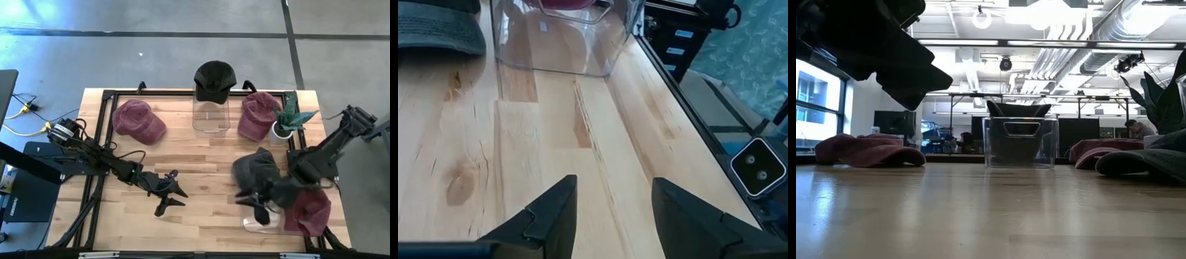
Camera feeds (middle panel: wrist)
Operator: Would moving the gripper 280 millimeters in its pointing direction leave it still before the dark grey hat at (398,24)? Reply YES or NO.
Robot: NO
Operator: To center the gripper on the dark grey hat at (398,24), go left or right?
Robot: Left
